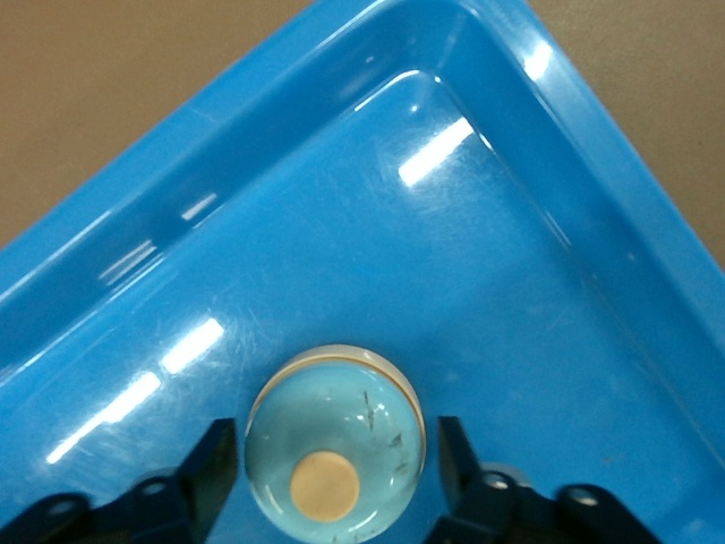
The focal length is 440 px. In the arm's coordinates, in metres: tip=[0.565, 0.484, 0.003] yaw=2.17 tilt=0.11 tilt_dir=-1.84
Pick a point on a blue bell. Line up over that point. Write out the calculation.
Blue bell: pixel (335, 443)
Spot straight below the gripper: (335, 433)
Offset right in the image ≈ 0.004 m
Offset up in the image ≈ 0.012 m (measured in the arm's xy plane; from this camera angle, the point appears below the landing spot)
Image right, in the arm's axes = (cos(yaw), sin(yaw)) = (cos(2.17), sin(2.17)) = (-0.564, 0.826)
Image up, in the arm's axes = (-sin(yaw), cos(yaw)) = (-0.826, -0.564)
Move = offset right * image right + offset up * image up = 0.004 * (-0.564, 0.826) + 0.012 * (-0.826, -0.564) = (-0.012, -0.003) m
Goal = tip + move = (0.565, 0.484) + (-0.012, -0.003) = (0.553, 0.481) m
Length of the move = sqrt((-0.012)^2 + (-0.003)^2) = 0.012 m
Lined up already (within 0.02 m)? 0.012 < 0.02, so yes
